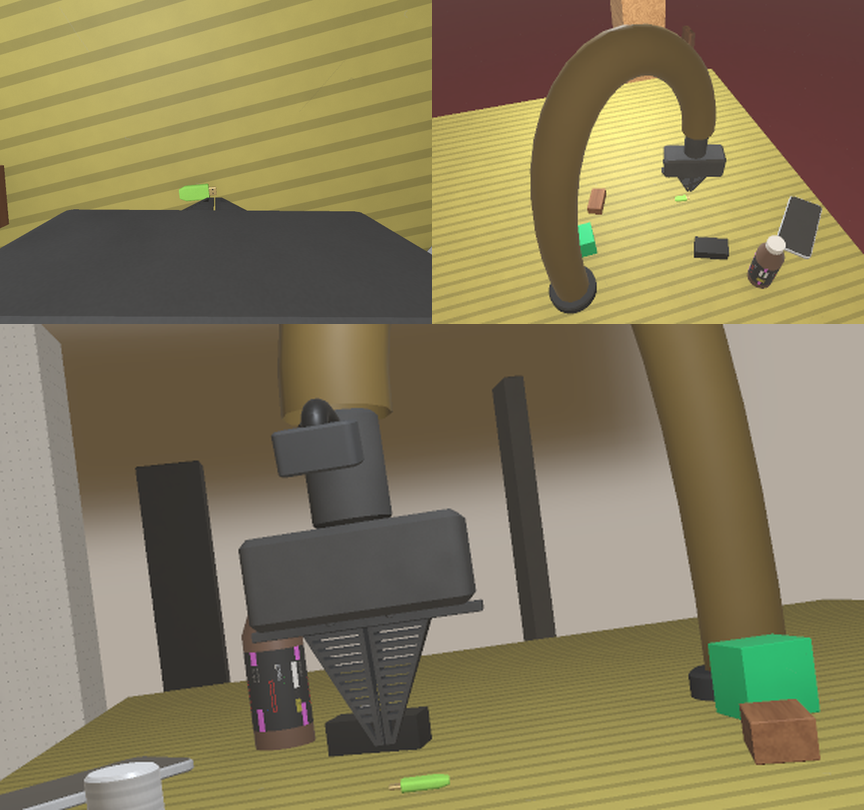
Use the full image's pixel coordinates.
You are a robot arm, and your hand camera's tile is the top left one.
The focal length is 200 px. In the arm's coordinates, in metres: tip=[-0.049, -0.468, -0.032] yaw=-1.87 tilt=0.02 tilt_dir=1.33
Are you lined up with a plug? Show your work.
Plug: pixel (196, 192)
Where the gripper would land: (215, 190)
Offset right in the image ≈ -0.017 m
Offset up in the image ≈ -0.002 m
Image right, in the arm's axes = (cos(yaw), sin(yaw)) = (cos(-1.87), sin(-1.87)) = (-0.295, -0.956)
Image up, in the arm's axes = (-sin(yaw), cos(yaw)) = (0.956, -0.295)
Move = offset right · image right + offset up · image up = -0.017 · (-0.295, -0.956) + (-0.002) · (0.956, -0.295) = (0.003, 0.017) m
Target = tip + move = (-0.049, -0.468) + (0.003, 0.017) = (-0.046, -0.451) m
Length of the move = √(0.003² + 0.017²) = 0.017 m
Lined up (within 0.02 m)? 0.017 < 0.02, so yes
